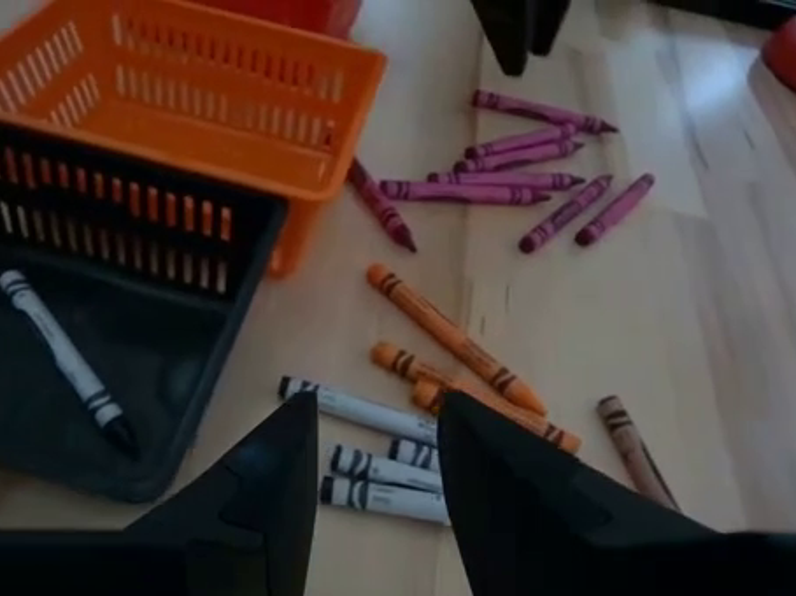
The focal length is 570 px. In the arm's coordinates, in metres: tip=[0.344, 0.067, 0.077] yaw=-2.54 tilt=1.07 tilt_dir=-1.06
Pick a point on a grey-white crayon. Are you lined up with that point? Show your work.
Grey-white crayon: at (376, 498)
Spot straight below the gripper: (316, 560)
Error right in the image ≈ 0.018 m
Error up in the image ≈ 0.018 m
Image right, in the arm's axes = (cos(yaw), sin(yaw)) = (cos(-2.54), sin(-2.54)) = (-0.824, -0.566)
Image up, in the arm's axes = (-sin(yaw), cos(yaw)) = (0.566, -0.824)
Move = error right · image right + error up · image up = 0.018 · (-0.824, -0.566) + 0.018 · (0.566, -0.824) = (-0.005, -0.025) m
Target = tip + move = (0.344, 0.067) + (-0.005, -0.025) = (0.339, 0.042) m
Distance to move = √((-0.005)² + (-0.025)²) = 0.025 m
Lined up (within 0.02 m)? 0.025 ≥ 0.02, so no
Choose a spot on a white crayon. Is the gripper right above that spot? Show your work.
White crayon: at (407, 426)
Spot straight below the gripper: (316, 560)
Error right in the image ≈ 0.031 m
Error up in the image ≈ 0.045 m
Image right, in the arm's axes = (cos(yaw), sin(yaw)) = (cos(-2.54), sin(-2.54)) = (-0.824, -0.566)
Image up, in the arm's axes = (-sin(yaw), cos(yaw)) = (0.566, -0.824)
Move = error right · image right + error up · image up = 0.031 · (-0.824, -0.566) + 0.045 · (0.566, -0.824) = (0.000, -0.055) m
Target = tip + move = (0.344, 0.067) + (0.000, -0.055) = (0.344, 0.012) m
Distance to move = √(0.000² + (-0.055)²) = 0.055 m
Lined up (within 0.02 m)? 0.055 ≥ 0.02, so no
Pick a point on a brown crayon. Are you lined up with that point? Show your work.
Brown crayon: at (632, 449)
Spot straight below the gripper: (316, 560)
Error right in the image ≈ 0.117 m
Error up in the image ≈ 0.043 m
Image right, in the arm's axes = (cos(yaw), sin(yaw)) = (cos(-2.54), sin(-2.54)) = (-0.824, -0.566)
Image up, in the arm's axes = (-sin(yaw), cos(yaw)) = (0.566, -0.824)
Move = error right · image right + error up · image up = 0.117 · (-0.824, -0.566) + 0.043 · (0.566, -0.824) = (-0.072, -0.102) m
Target = tip + move = (0.344, 0.067) + (-0.072, -0.102) = (0.272, -0.035) m
Distance to move = √((-0.072)² + (-0.102)²) = 0.125 m
Lined up (within 0.02 m)? 0.125 ≥ 0.02, so no
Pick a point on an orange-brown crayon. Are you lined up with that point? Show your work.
Orange-brown crayon: at (504, 383)
Spot straight below the gripper: (316, 560)
Error right in the image ≈ 0.071 m
Error up in the image ≈ 0.066 m
Image right, in the arm's axes = (cos(yaw), sin(yaw)) = (cos(-2.54), sin(-2.54)) = (-0.824, -0.566)
Image up, in the arm's axes = (-sin(yaw), cos(yaw)) = (0.566, -0.824)
Move = error right · image right + error up · image up = 0.071 · (-0.824, -0.566) + 0.066 · (0.566, -0.824) = (-0.021, -0.095) m
Target = tip + move = (0.344, 0.067) + (-0.021, -0.095) = (0.323, -0.028) m
Distance to move = √((-0.021)² + (-0.095)²) = 0.097 m
Lined up (within 0.02 m)? 0.097 ≥ 0.02, so no
